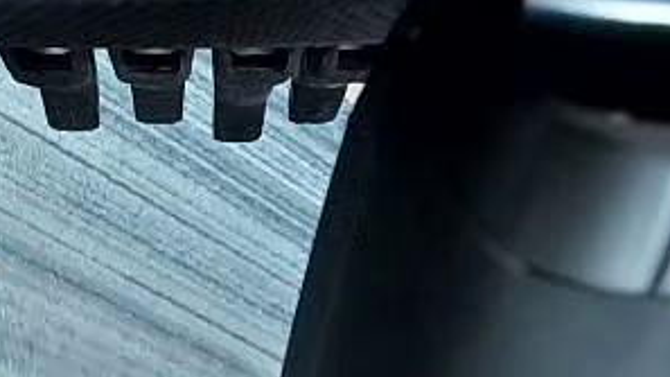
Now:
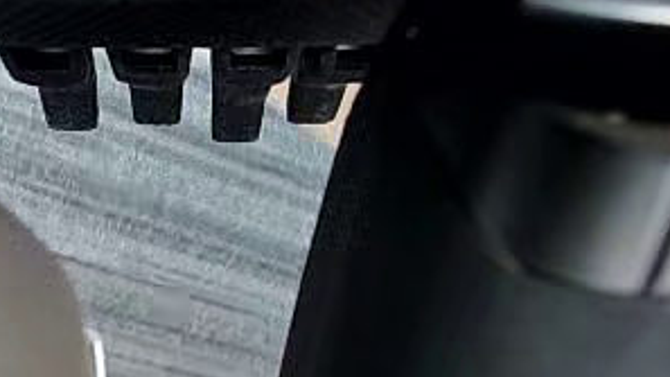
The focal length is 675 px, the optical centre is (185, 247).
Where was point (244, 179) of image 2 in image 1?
hidden
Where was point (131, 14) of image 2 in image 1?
on the gripper
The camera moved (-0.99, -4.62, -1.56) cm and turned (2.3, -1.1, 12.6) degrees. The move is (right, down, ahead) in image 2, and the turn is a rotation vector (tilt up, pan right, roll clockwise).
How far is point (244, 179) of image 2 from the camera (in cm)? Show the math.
In image 1: hidden, so can't triangulate
Estimated depth ≈ 61.3 cm
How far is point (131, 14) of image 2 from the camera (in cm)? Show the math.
In image 1: it moves with the camera, so can't triangulate
Estimated depth ≈ 7.8 cm
